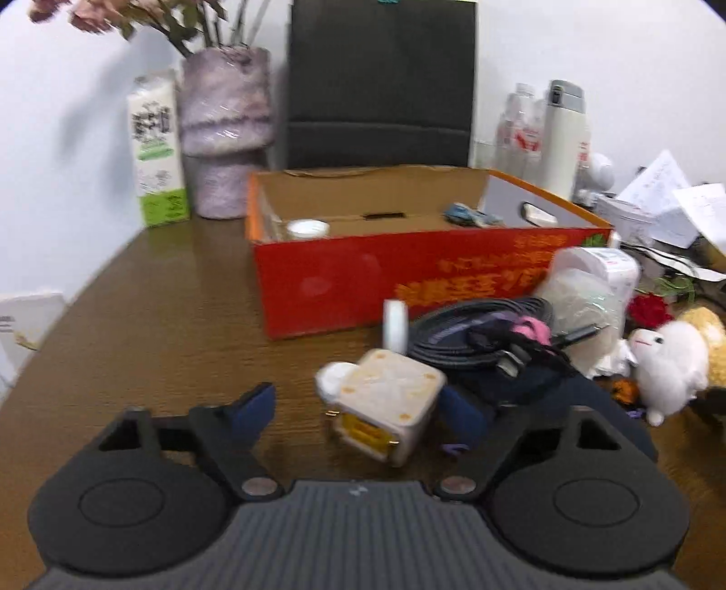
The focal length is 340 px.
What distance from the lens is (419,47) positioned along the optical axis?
1.161 feet

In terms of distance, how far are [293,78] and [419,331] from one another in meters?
0.370

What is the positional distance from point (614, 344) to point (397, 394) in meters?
0.148

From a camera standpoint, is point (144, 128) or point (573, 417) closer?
point (573, 417)

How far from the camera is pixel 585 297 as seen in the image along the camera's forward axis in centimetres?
15.9

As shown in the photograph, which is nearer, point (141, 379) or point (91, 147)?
point (141, 379)

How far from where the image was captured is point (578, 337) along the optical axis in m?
0.150

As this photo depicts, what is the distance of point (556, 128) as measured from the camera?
0.399 meters

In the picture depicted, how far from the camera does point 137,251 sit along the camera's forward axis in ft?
1.187

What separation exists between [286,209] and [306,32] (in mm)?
244

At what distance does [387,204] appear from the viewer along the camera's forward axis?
42.6 centimetres

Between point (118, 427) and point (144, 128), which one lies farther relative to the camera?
point (144, 128)

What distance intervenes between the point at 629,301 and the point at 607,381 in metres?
0.114

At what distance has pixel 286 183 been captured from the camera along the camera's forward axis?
0.383 metres

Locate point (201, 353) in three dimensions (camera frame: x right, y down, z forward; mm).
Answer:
(-109, 33, 212)

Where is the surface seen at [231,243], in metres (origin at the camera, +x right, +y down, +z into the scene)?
(-0.151, -0.072, 0.371)

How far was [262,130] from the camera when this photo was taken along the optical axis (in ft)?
1.310
